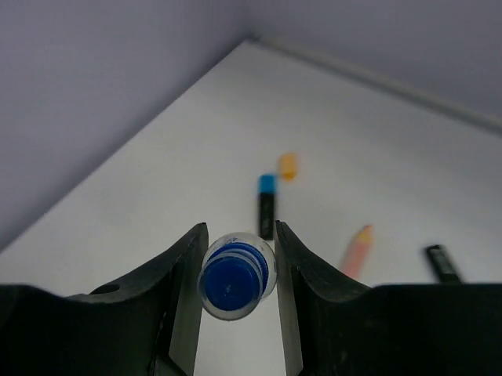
Q1. how wide the blue cap at x=232, y=281 is?
A1. 1.9 cm

Q2. Which is closer: the yellow marker at x=361, y=243, the blue cap at x=232, y=281?
A: the yellow marker B: the blue cap
A2. B: the blue cap

